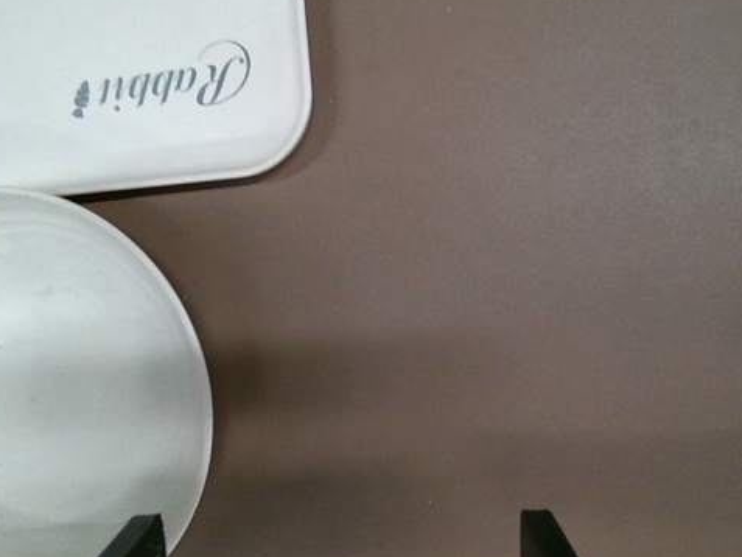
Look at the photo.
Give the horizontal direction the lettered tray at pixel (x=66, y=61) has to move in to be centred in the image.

right

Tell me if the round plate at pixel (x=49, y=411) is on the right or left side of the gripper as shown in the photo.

left

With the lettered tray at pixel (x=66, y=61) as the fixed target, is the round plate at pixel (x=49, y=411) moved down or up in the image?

up

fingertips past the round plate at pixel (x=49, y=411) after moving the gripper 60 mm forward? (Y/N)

N

